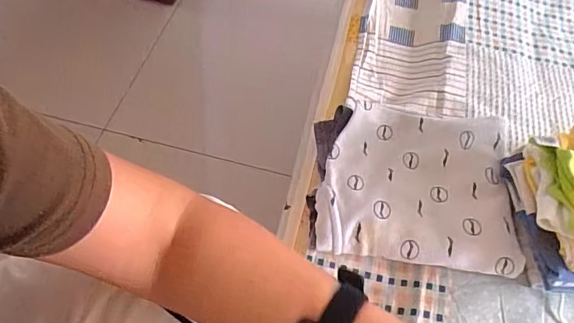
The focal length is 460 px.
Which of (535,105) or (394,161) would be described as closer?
(394,161)

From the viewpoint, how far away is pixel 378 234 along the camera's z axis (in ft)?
1.43

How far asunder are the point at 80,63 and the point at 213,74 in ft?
1.40

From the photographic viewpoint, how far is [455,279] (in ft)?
1.47

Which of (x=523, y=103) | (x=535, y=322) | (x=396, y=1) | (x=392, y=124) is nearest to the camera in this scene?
(x=535, y=322)

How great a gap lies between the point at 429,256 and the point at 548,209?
4.37 inches

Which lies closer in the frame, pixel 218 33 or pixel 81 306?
pixel 81 306

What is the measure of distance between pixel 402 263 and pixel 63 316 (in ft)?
1.03

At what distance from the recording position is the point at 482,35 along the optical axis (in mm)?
640

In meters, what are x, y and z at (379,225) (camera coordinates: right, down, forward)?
(0.089, 0.061, 0.439)

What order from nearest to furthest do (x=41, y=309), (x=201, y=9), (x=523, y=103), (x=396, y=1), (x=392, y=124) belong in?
1. (x=41, y=309)
2. (x=392, y=124)
3. (x=523, y=103)
4. (x=396, y=1)
5. (x=201, y=9)

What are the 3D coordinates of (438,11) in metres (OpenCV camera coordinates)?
(0.223, -0.222, 0.675)

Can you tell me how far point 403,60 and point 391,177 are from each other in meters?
0.23

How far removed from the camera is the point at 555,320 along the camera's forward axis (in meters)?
0.43

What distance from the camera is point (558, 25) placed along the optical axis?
0.67 metres

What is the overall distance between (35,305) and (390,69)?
0.49 m

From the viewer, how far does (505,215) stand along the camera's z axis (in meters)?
0.46

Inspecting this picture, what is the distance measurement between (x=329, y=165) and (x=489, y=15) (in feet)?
1.23

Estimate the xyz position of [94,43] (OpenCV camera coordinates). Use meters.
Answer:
(-0.602, -0.370, 1.429)

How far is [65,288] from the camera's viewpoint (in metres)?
0.39

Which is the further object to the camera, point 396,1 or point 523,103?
point 396,1

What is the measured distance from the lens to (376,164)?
485 millimetres

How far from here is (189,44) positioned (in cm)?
157.5
